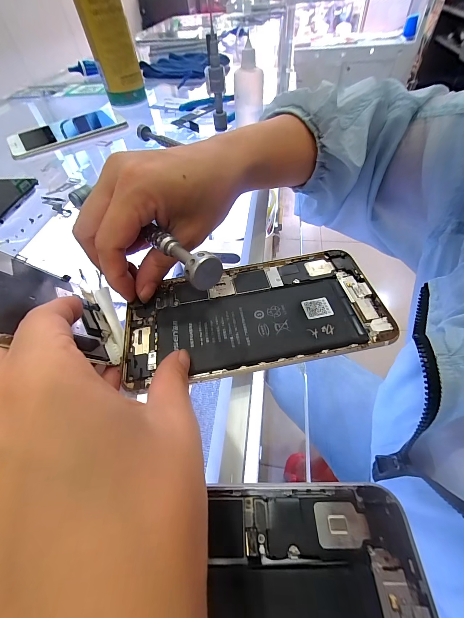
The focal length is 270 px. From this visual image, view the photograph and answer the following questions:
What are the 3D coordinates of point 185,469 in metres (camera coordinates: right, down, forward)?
(-0.013, 0.046, 0.079)

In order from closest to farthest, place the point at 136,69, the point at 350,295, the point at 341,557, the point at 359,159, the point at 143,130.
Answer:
the point at 341,557, the point at 350,295, the point at 359,159, the point at 143,130, the point at 136,69

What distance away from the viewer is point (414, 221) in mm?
268

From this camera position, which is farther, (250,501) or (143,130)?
(143,130)

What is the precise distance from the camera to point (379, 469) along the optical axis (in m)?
0.215

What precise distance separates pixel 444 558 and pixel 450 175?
0.868 feet

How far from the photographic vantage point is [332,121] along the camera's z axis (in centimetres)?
19.7

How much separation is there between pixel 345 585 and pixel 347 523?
0.057 ft

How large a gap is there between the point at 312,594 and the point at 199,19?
70.75 inches

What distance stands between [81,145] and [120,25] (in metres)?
0.198

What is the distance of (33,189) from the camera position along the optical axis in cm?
27.9

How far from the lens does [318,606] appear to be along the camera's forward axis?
94 millimetres

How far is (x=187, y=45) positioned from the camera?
63.9cm

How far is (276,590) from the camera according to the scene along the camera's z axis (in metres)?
0.098

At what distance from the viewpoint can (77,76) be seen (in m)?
0.575

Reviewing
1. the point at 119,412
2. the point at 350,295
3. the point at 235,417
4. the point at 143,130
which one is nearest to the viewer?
the point at 119,412

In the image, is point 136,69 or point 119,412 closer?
point 119,412

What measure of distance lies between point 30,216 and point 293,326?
0.270 metres

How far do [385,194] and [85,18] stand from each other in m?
0.472

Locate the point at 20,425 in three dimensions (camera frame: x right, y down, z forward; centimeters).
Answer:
(-5.2, 2.8, 6.6)

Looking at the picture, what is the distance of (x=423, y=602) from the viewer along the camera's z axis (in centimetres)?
9.3

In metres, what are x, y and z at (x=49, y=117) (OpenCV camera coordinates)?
(-0.422, -0.445, 0.595)

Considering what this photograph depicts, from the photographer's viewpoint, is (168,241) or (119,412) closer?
(119,412)
